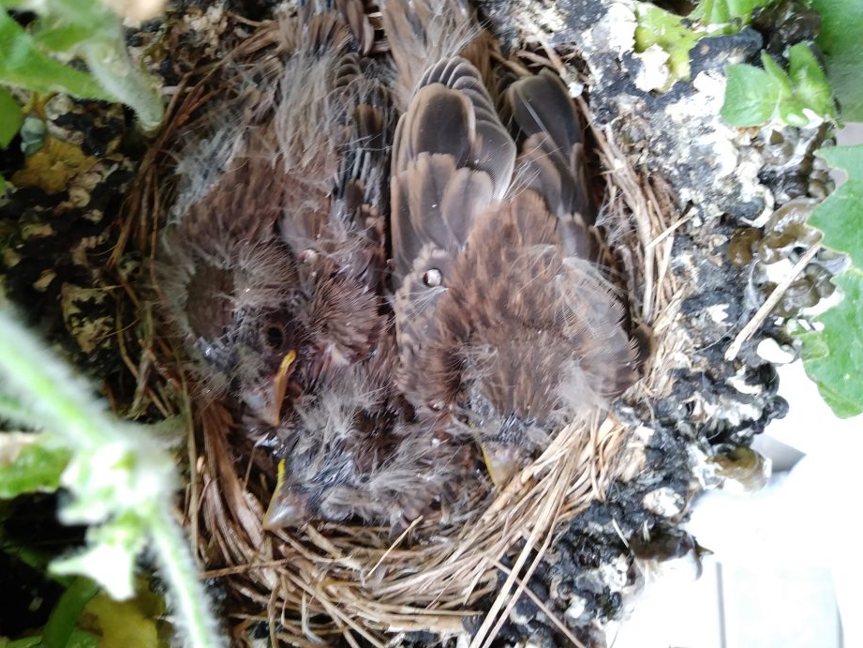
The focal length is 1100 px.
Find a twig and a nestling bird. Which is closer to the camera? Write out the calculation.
Twig: pixel (770, 303), depth ≈ 16.9 cm
Nestling bird: pixel (364, 455), depth ≈ 19.6 cm
Comparison: 16.9 < 19.6
Answer: twig
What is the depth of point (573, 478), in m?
0.194
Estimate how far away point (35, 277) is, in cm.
17.3
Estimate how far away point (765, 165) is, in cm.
16.8
